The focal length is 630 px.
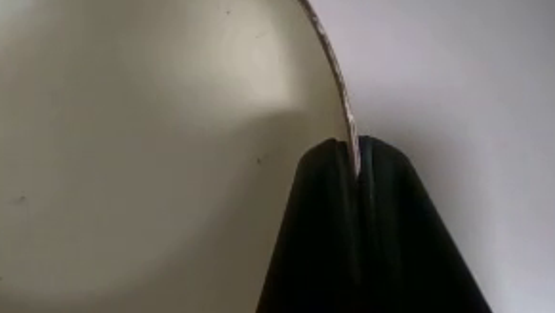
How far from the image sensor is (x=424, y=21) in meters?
0.139

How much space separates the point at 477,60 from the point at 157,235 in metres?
0.088

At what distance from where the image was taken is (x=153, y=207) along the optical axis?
15.9cm

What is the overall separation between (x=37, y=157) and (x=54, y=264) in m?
0.028

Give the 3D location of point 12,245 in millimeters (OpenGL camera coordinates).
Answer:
(-69, -23, -166)

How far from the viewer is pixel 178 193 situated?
0.518ft

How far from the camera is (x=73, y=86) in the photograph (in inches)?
6.41

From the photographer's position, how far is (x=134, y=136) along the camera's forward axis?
0.525ft

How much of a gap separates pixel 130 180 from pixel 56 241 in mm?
26

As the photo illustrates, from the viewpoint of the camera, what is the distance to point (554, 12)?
0.441ft

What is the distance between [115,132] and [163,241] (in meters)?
0.030

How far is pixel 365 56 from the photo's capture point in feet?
0.462

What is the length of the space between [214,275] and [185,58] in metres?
0.054

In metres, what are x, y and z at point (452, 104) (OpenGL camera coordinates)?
(0.039, 0.012, -0.137)

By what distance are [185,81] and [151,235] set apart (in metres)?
0.040

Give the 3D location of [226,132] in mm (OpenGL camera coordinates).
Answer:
(-13, 6, -155)

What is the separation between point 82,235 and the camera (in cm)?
16.2

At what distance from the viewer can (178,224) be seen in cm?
15.8
